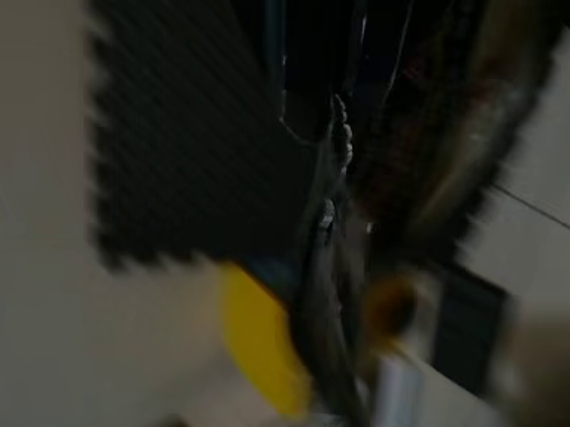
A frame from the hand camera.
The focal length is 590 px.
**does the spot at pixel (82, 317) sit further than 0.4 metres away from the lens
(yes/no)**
yes

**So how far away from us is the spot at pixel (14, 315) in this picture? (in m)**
roughly 0.848 metres

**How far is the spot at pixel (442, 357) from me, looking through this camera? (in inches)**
roughly 40.8 inches

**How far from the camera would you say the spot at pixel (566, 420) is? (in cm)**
roughly 88.6 centimetres

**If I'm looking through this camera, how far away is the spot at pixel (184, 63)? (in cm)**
roughly 72.0 centimetres

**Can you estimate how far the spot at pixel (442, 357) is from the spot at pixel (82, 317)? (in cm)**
roughly 60.5 centimetres

